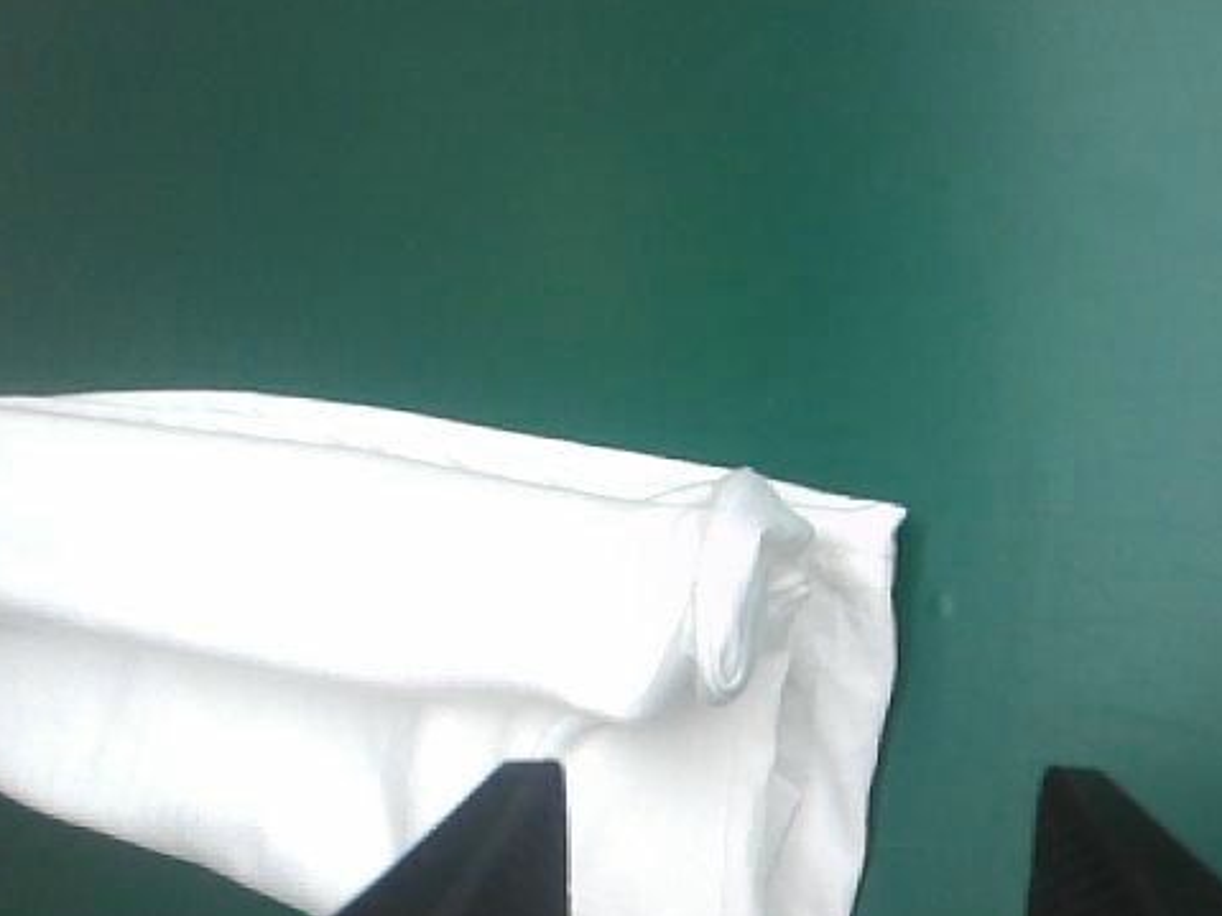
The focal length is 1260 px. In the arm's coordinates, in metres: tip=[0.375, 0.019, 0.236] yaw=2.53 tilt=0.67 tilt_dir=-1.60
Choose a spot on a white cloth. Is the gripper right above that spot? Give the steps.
White cloth: pixel (269, 621)
Where the gripper would land: (1093, 808)
Gap right in the picture ≈ -0.230 m
Gap up in the picture ≈ 0.045 m
Picture right, in the arm's axes = (cos(yaw), sin(yaw)) = (cos(2.53), sin(2.53)) = (-0.819, 0.574)
Picture up, in the arm's axes = (-sin(yaw), cos(yaw)) = (-0.574, -0.819)
Move = gap right * picture right + gap up * picture up = -0.230 * (-0.819, 0.574) + 0.045 * (-0.574, -0.819) = (0.163, -0.169) m
Target = tip + move = (0.375, 0.019) + (0.163, -0.169) = (0.538, -0.150) m
Distance to move = sqrt(0.163^2 + (-0.169)^2) = 0.235 m
Lined up (within 0.02 m)? 0.235 >= 0.02, so no
